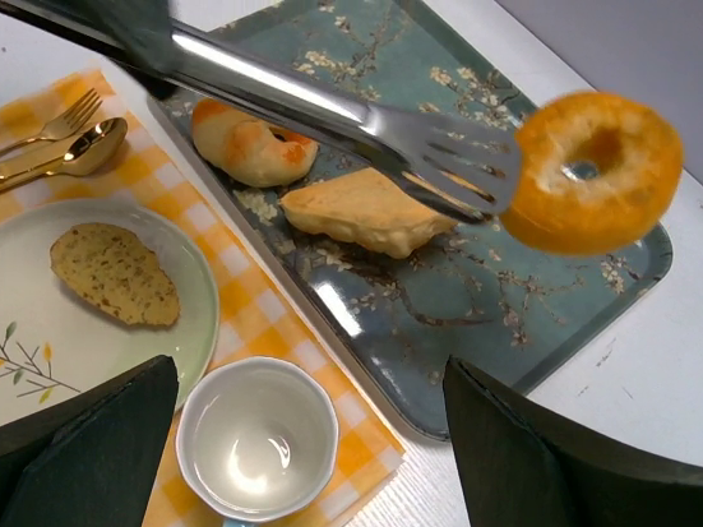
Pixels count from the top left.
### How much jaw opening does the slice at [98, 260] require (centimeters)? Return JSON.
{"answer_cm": 5.8}

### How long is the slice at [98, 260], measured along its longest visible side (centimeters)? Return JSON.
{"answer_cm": 10.0}

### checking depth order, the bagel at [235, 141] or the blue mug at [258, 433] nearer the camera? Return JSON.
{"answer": "blue mug"}

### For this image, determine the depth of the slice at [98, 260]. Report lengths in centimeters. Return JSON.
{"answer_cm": 36.3}

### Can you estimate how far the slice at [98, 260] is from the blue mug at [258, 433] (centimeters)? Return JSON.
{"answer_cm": 17.1}

